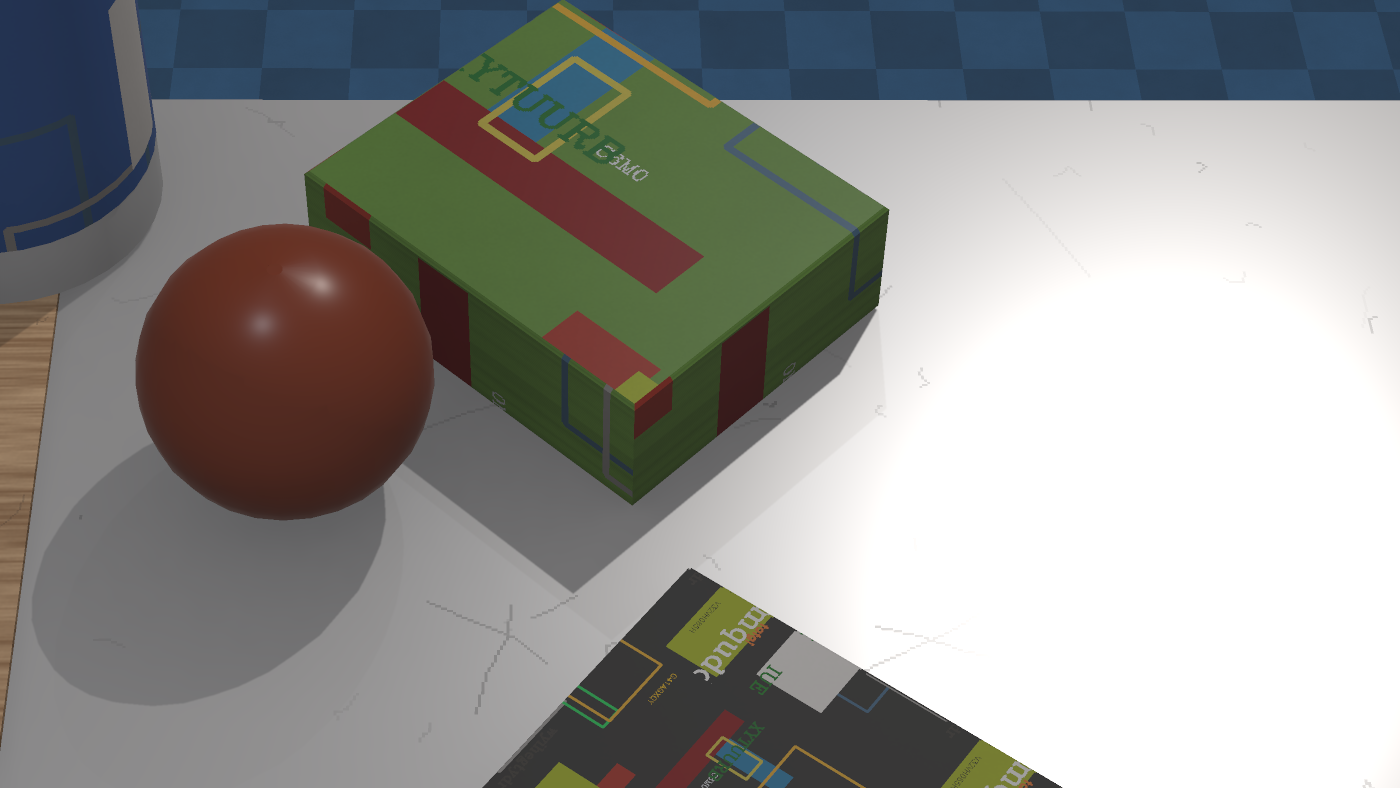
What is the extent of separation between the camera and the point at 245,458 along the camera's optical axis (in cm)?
54.4

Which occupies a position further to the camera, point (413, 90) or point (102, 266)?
point (413, 90)

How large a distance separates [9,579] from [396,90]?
1222 millimetres

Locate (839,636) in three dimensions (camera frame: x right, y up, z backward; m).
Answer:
(0.027, -0.046, -0.565)

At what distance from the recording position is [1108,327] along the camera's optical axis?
62.1 centimetres

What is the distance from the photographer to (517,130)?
24.05 inches

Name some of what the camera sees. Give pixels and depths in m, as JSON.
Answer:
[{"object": "box", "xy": [605, 244], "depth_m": 0.590}]

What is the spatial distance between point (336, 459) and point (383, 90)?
1241mm

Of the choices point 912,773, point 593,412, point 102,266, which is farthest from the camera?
point 102,266

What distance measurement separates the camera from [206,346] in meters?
0.54

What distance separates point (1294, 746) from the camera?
0.55 metres

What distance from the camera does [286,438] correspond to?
54.1cm

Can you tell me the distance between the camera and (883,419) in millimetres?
601

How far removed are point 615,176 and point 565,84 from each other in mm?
29

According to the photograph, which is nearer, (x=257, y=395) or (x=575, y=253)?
(x=257, y=395)

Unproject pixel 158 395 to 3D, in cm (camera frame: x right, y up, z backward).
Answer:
(-10.0, 0.0, -54.8)

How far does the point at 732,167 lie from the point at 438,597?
10.9 centimetres

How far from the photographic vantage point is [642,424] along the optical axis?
1.862ft
